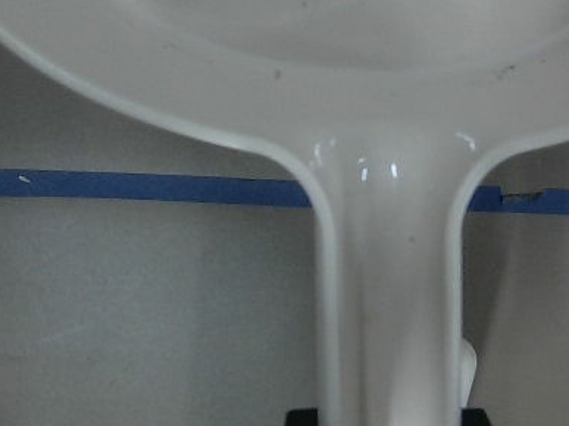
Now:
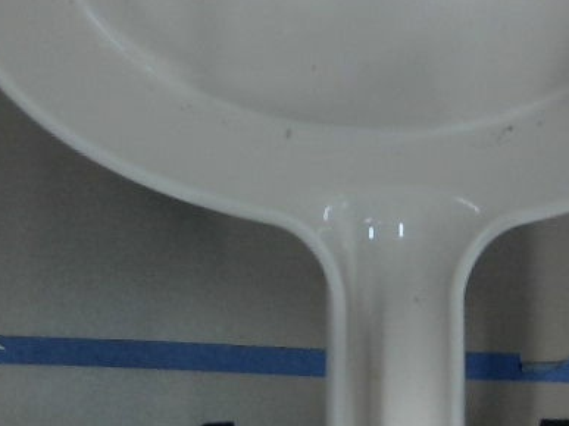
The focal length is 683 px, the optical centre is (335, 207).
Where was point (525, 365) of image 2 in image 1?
[505, 197]
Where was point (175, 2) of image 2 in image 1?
out of view
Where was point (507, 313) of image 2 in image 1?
hidden
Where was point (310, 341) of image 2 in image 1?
hidden
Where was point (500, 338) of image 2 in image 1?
hidden
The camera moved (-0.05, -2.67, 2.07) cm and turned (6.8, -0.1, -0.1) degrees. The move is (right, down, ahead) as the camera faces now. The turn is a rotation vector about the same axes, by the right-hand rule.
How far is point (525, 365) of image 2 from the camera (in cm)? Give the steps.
In image 1: (505, 197)
Lens distortion: small
Without the rotation = (505, 197) rotated by (-6.8, 0.1, 0.1) degrees = (507, 279)
Parallax in y = 279 - 365 = -86 px
Pixels from centre = 279 - 207 = 72 px
Depth = (focal length * move down - pixels from centre * move ahead) / parallax = (683 * (-2.67) - 72 * 2.07) / (-86) = (-1823.61 - 149.04) / (-86) = -1972.65 / (-86) = 22.9 cm
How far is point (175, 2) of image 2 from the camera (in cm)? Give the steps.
In image 1: out of view, so can't triangulate
Estimated depth ~ 19.9 cm
